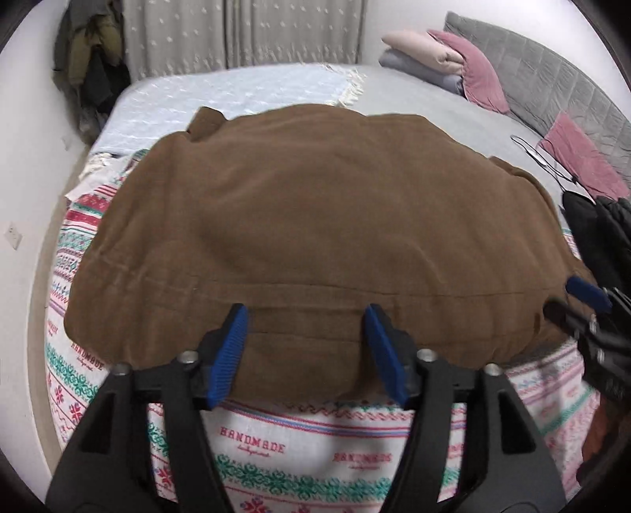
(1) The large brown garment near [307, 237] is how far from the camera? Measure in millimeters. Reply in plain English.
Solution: From the viewpoint of this photo, the large brown garment near [307, 237] is 147 mm away.
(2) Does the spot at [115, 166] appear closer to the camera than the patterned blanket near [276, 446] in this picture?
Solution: no
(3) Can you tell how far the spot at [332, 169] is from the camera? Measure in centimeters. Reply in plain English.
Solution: The distance between the lens and the spot at [332, 169] is 19.1 cm.
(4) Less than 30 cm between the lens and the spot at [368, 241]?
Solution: yes
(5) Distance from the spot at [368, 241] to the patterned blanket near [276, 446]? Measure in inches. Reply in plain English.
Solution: The vector from the patterned blanket near [276, 446] to the spot at [368, 241] has a length of 5.4 in.
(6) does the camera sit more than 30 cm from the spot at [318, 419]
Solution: no
